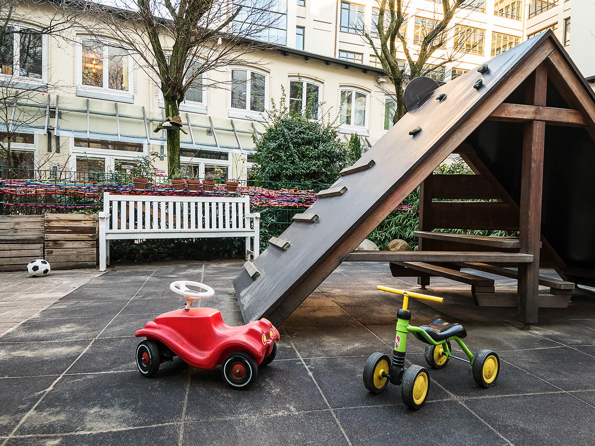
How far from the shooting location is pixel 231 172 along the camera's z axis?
55.6 ft

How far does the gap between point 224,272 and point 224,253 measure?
1.79m

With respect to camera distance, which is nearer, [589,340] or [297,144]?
[589,340]

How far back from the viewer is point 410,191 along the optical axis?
9.82 feet

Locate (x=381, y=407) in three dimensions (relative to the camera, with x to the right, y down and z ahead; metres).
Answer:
(0.44, 0.97, 2.05)

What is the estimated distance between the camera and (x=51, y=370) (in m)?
2.49

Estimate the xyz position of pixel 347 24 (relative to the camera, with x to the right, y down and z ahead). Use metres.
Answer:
(3.44, -13.49, 26.63)

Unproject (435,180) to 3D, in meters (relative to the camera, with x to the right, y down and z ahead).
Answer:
(1.85, -0.57, 5.22)

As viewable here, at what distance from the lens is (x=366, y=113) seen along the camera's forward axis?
2055 centimetres

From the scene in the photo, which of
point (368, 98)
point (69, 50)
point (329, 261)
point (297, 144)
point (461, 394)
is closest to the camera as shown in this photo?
point (461, 394)

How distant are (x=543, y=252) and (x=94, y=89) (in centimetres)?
1527

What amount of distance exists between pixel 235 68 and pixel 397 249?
1196cm

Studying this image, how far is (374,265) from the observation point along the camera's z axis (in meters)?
8.13

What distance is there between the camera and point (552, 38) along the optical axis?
128 inches

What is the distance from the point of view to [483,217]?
16.8 feet

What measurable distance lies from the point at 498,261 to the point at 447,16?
38.8ft

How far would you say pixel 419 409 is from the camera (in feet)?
6.67

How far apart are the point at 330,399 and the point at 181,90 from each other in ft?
30.0

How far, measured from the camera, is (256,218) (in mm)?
7606

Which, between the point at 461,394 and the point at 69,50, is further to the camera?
the point at 69,50

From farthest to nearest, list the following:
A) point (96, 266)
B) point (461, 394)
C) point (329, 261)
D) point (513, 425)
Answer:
point (96, 266), point (329, 261), point (461, 394), point (513, 425)

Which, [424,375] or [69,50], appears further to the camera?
[69,50]

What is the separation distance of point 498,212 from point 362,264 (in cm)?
361
